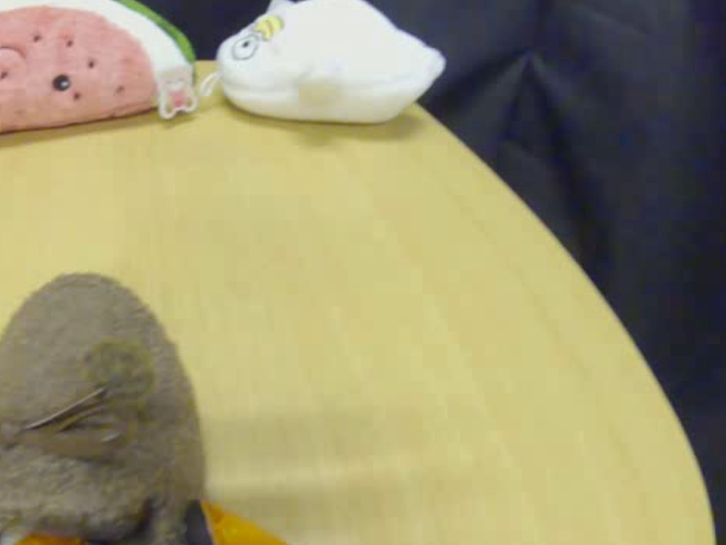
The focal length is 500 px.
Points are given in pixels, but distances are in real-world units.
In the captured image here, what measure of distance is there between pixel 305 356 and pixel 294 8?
34.5cm

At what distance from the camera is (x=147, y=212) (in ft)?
0.983

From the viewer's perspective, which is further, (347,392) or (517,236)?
(517,236)

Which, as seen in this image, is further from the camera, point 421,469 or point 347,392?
point 347,392

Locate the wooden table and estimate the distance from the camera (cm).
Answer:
(397, 313), 28.3 cm

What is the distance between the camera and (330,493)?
0.606ft

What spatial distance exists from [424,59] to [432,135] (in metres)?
0.127

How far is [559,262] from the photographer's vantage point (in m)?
0.388

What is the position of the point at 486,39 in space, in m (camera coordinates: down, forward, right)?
(-0.441, 0.755, 0.257)

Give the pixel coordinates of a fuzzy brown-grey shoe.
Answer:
(75, 407)

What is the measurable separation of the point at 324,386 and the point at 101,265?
145mm

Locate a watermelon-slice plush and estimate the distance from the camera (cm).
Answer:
(17, 67), 28.9 cm

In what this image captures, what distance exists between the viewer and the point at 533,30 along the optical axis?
0.757m

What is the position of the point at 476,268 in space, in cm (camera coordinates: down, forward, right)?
(-0.3, 34.3, 8.1)

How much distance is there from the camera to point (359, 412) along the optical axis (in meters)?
0.222

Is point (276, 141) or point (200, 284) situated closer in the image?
point (200, 284)

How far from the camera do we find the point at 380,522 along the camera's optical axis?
0.180 metres

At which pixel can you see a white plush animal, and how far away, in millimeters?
(328,58), 375 millimeters

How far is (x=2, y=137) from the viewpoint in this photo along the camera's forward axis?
343mm

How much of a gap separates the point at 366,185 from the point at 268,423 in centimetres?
25.0

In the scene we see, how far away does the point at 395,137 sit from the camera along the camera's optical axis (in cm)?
49.1
